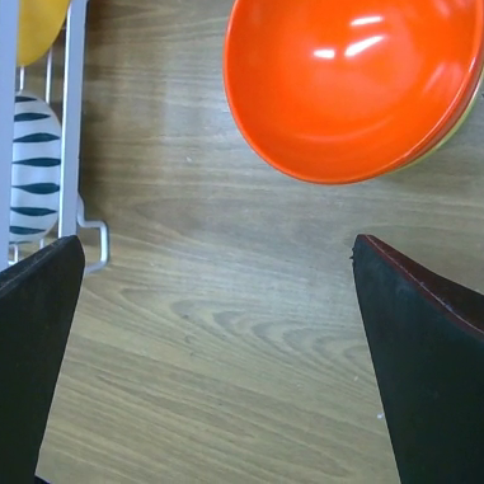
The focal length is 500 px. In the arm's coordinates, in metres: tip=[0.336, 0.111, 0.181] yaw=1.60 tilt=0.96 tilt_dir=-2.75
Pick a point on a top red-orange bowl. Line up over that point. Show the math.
Top red-orange bowl: pixel (355, 46)
Going straight down, the gripper lands at: (354, 213)
Gap right in the image ≈ 0.021 m
Gap up in the image ≈ 0.077 m
Image right, in the arm's axes = (cos(yaw), sin(yaw)) = (cos(1.60), sin(1.60)) = (-0.029, 1.000)
Image up, in the arm's axes = (-sin(yaw), cos(yaw)) = (-1.000, -0.029)
Move = gap right * image right + gap up * image up = 0.021 * (-0.029, 1.000) + 0.077 * (-1.000, -0.029) = (-0.078, 0.019) m
Target = tip + move = (0.336, 0.111) + (-0.078, 0.019) = (0.258, 0.130) m
Distance to move = sqrt((-0.078)^2 + 0.019^2) = 0.080 m
Lined up before the move (within 0.02 m)? 0.080 >= 0.02, so no
